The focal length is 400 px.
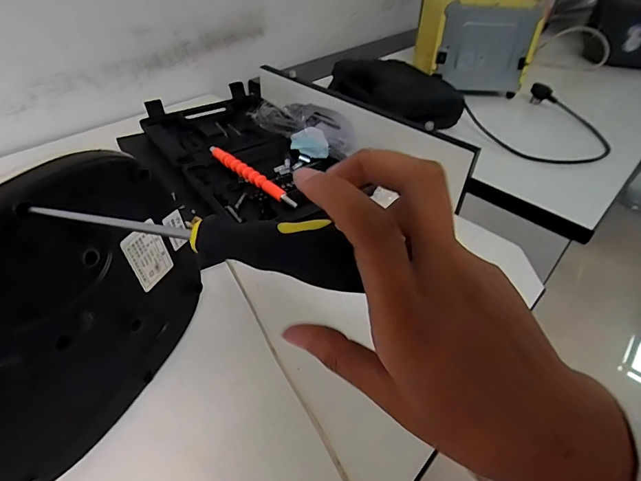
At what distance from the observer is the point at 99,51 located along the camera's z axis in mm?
636

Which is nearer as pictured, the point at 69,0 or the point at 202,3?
the point at 69,0

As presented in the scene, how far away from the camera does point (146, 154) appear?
0.606m

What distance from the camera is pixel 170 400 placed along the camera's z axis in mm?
335

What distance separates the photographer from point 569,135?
30.75 inches

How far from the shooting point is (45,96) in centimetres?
61.6

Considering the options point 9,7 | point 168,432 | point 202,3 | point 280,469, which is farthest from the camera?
point 202,3

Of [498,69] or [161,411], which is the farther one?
[498,69]

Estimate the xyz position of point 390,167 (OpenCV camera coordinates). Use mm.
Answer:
(27, -28, 152)

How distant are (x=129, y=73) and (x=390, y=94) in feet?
1.434

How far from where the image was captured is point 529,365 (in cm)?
15.3

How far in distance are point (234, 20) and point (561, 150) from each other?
0.693 m

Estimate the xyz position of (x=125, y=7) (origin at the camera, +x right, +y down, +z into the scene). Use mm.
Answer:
(-308, -369, 639)

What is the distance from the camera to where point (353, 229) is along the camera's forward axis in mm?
141

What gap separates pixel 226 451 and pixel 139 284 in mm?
144

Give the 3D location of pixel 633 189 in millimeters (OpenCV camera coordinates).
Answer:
(1534, -251, 1979)

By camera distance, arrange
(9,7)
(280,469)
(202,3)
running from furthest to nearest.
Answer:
1. (202,3)
2. (9,7)
3. (280,469)

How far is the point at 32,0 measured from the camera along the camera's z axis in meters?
0.563

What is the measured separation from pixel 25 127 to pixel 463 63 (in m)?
0.764

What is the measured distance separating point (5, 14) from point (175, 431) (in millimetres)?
603

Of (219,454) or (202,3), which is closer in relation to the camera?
(219,454)

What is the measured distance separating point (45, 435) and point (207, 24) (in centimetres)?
71.1

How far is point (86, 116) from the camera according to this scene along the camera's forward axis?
0.662 metres
